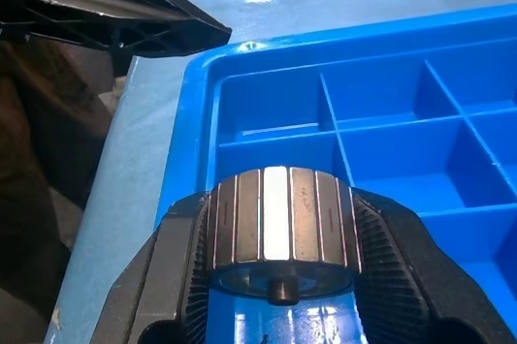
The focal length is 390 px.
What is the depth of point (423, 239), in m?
0.071
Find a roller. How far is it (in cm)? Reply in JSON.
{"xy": [281, 245], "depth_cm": 7.6}
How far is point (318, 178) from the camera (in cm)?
8.7
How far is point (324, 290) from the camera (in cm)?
8.8
